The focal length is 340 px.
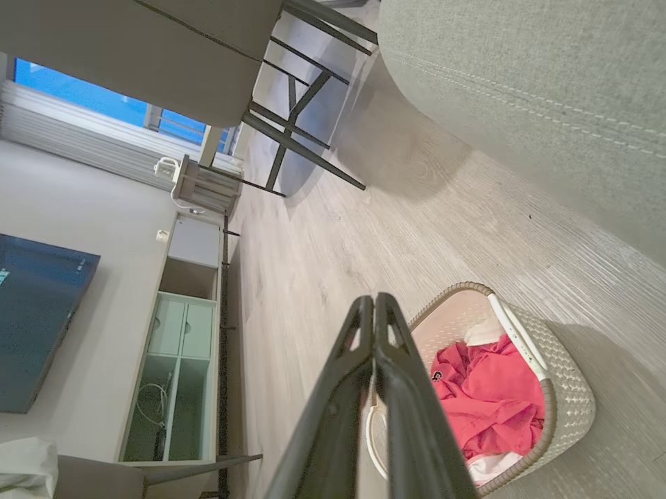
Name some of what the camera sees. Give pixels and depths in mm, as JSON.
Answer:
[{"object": "basket", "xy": [570, 403], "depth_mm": 323}]

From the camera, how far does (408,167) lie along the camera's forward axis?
902mm

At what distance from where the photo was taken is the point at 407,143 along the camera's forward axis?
93.7 cm

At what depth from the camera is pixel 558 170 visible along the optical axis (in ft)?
0.697

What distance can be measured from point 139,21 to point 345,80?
3.152 ft

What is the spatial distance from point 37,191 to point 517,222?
3.567 meters

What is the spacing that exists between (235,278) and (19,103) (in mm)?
2517

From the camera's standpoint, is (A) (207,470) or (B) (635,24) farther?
(A) (207,470)

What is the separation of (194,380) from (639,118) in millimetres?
2036

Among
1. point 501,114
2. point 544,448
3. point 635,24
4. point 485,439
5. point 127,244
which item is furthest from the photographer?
point 127,244

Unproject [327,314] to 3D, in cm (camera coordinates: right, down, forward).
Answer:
(-1.4, 21.3, 112.1)

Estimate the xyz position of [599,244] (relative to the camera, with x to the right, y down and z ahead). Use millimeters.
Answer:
(363, -6, 423)

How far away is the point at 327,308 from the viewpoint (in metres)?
1.143

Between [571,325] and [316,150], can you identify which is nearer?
[571,325]

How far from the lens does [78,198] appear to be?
3004 millimetres

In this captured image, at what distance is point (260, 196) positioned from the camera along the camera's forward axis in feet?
8.419

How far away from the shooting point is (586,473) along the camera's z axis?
373 millimetres

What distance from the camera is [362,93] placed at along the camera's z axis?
1.319 metres
